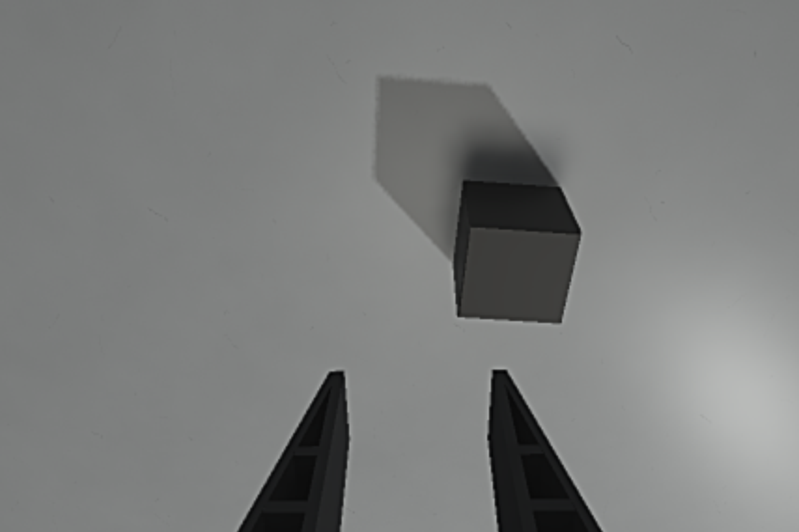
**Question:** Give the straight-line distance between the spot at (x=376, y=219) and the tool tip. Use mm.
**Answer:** Approximately 204 millimetres.

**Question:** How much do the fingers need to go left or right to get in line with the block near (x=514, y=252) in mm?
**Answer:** Right: 40 millimetres.

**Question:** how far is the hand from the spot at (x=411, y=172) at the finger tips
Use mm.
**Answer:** Approximately 197 millimetres.

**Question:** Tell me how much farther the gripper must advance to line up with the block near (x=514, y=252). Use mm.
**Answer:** Approximately 146 millimetres.

